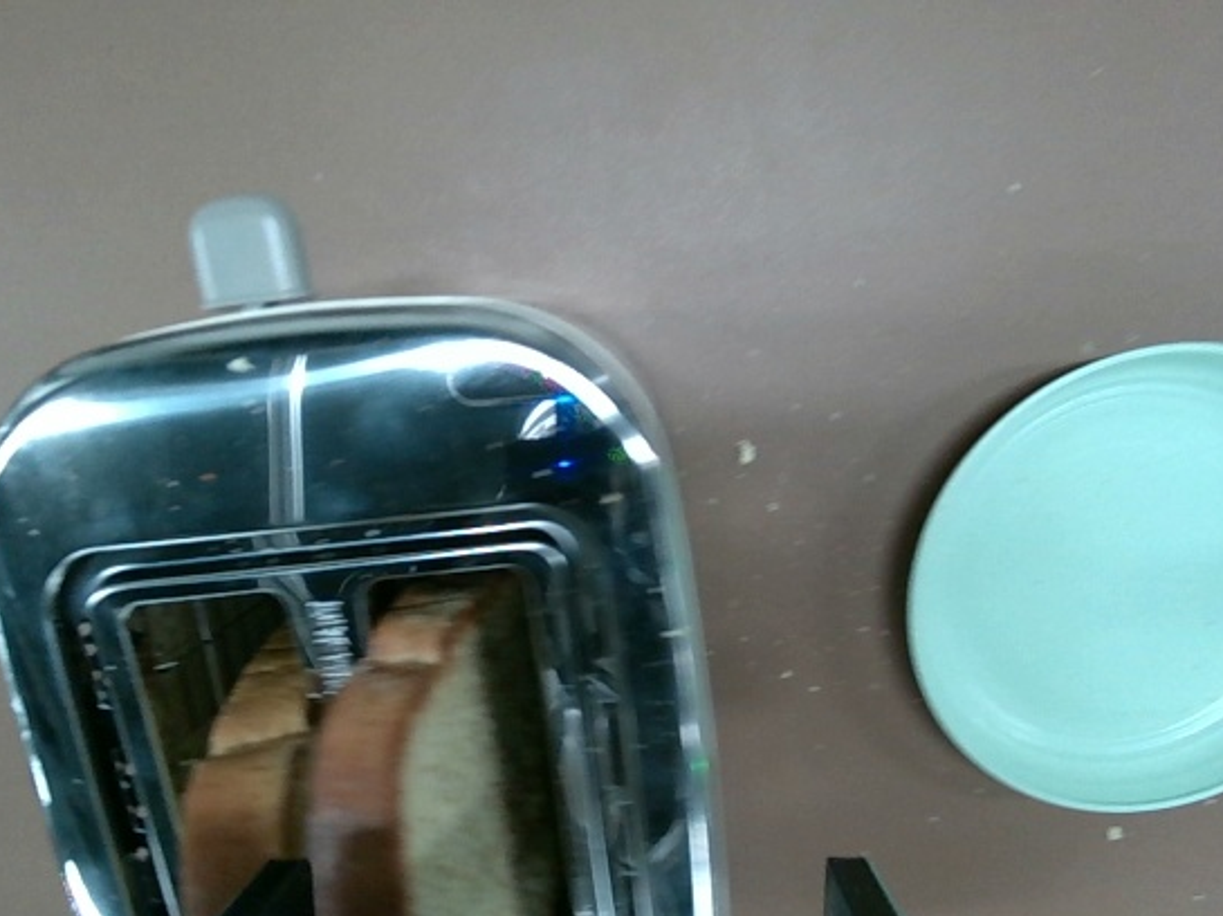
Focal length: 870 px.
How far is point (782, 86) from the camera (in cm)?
32.5
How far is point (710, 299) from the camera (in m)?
0.344
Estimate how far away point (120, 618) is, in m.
0.184
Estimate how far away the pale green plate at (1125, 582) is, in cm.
37.6
